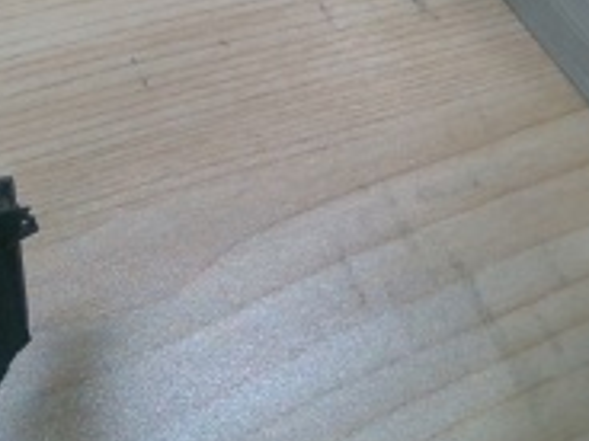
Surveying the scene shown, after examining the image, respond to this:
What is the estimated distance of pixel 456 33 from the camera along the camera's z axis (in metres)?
0.151

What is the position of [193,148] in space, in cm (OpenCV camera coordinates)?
(-2.0, -1.4, 13.4)

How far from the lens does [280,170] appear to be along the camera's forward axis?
0.133m

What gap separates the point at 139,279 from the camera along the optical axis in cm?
12.2

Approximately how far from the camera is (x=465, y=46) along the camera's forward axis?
0.150 meters

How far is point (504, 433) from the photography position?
11.7 cm

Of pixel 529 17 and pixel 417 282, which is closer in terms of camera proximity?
pixel 417 282

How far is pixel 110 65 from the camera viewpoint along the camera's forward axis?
14.0 centimetres

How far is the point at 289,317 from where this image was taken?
0.399 ft

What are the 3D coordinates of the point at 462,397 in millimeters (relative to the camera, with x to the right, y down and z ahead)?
(27, 29, 118)

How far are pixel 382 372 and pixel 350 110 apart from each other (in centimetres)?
5.2

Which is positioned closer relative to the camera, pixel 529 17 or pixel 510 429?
pixel 510 429

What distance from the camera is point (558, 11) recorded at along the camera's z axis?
0.143 m

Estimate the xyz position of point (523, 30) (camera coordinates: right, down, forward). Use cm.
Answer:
(5.0, -4.2, 15.3)

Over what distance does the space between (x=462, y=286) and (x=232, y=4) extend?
0.252 feet

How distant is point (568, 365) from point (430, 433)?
0.027 meters

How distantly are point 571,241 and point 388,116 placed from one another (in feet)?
0.135

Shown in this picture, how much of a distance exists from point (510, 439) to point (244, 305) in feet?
0.157

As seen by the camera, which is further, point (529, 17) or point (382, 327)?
point (529, 17)

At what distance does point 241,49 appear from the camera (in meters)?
0.145

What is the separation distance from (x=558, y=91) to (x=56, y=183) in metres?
0.103
